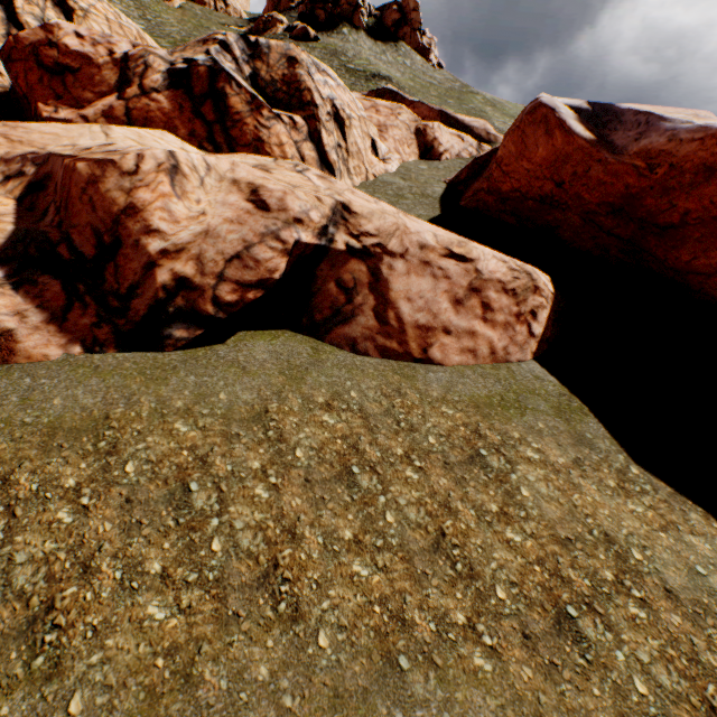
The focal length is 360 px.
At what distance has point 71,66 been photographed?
15.9 m

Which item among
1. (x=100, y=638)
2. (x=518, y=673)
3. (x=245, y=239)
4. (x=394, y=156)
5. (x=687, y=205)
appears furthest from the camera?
(x=394, y=156)

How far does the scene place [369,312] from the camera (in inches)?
399

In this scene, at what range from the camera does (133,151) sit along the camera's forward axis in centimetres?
869

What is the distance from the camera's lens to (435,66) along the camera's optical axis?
59062 mm

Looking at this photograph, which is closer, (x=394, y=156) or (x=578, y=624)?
(x=578, y=624)

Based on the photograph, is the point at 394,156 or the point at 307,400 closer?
the point at 307,400

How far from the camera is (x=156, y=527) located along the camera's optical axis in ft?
19.1

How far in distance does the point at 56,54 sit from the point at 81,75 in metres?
1.17

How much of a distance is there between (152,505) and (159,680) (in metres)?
2.37

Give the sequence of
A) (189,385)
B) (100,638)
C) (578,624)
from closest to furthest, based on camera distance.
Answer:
(100,638)
(578,624)
(189,385)

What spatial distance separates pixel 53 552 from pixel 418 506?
590 centimetres

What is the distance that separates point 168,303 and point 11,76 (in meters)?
17.4

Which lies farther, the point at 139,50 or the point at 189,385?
the point at 139,50

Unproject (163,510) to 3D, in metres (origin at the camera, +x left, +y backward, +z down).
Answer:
(3.28, -6.01, 2.54)

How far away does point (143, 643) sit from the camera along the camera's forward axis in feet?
15.7

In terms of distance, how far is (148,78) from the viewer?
15.9 metres

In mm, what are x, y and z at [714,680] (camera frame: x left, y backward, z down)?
(-5434, -5477, 4920)

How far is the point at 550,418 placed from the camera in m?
9.17

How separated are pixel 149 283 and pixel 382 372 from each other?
5.95 metres

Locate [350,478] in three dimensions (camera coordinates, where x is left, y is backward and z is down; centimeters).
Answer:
(17, -709, 238)

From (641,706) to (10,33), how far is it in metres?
33.6

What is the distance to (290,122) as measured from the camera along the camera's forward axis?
17.7 meters
